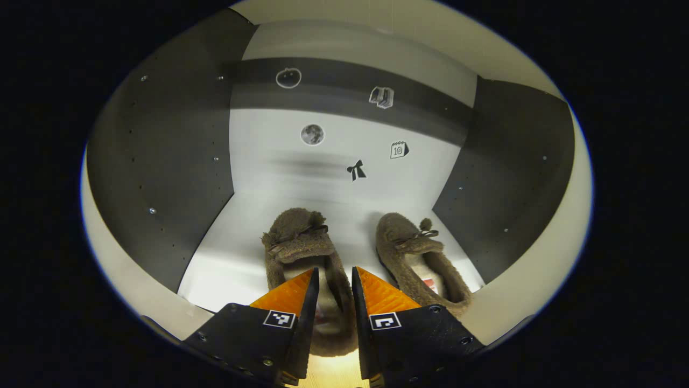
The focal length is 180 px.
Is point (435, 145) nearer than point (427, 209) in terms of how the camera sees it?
Yes

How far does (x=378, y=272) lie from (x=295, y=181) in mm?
241

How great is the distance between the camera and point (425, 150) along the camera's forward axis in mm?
317

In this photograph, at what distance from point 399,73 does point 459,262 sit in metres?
0.408

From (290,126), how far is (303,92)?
7.1cm

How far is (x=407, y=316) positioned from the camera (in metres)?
0.060

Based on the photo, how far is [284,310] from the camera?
0.235 feet

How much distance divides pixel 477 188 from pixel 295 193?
1.238ft

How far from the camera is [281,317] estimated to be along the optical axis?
5.9 cm

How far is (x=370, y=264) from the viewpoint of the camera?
23.5cm

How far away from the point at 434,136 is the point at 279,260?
35.7cm

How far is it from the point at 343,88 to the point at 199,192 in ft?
0.940

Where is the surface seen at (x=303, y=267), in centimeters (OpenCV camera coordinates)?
(-3.9, 7.9, 15.3)

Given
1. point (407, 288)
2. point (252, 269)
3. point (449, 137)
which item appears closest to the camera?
point (407, 288)

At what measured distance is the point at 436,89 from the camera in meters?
0.231

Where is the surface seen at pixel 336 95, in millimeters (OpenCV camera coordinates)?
(-11, -187, 237)

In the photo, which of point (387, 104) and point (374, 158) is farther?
point (374, 158)

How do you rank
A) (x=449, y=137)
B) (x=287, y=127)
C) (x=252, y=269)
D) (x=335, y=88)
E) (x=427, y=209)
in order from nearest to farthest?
(x=252, y=269)
(x=335, y=88)
(x=287, y=127)
(x=449, y=137)
(x=427, y=209)

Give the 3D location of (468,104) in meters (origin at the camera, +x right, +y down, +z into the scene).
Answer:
(0.275, -0.229, 0.247)

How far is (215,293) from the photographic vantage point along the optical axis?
133mm

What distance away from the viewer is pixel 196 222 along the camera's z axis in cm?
17.6

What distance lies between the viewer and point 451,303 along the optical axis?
0.105 metres

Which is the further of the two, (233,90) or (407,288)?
(233,90)
